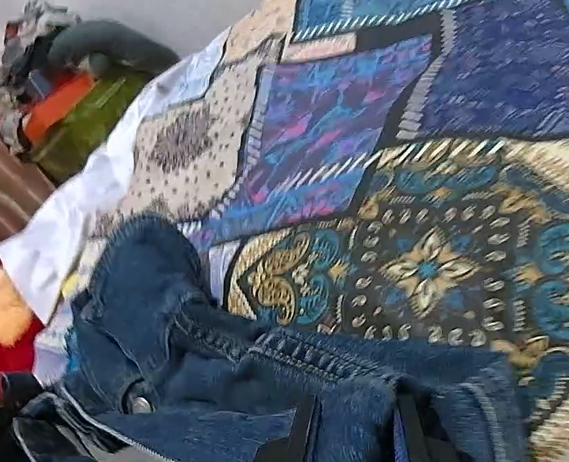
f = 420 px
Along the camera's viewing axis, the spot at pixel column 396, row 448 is 0.08 m out.
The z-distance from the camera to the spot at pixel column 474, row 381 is 0.11 m.
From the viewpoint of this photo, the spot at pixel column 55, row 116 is 1.31 m away.
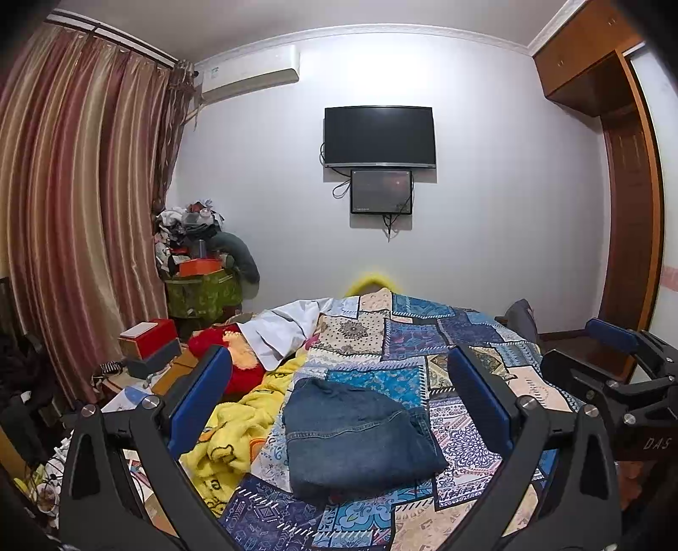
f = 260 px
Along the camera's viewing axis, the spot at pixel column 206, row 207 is 1.72 m out.
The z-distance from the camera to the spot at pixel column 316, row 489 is 0.30 m.
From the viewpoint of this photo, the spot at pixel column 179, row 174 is 1.87 m away.
